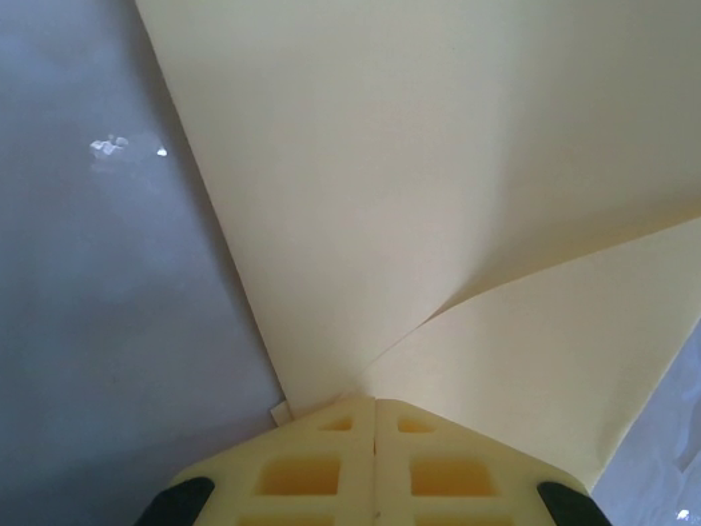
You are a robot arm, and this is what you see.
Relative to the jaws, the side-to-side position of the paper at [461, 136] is 1.6 cm to the right.
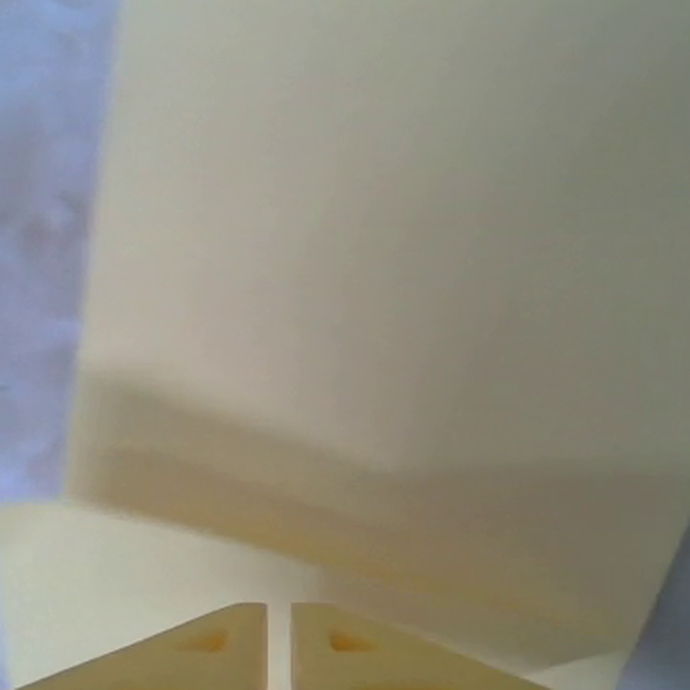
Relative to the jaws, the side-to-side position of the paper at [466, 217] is 2.4 cm to the right.
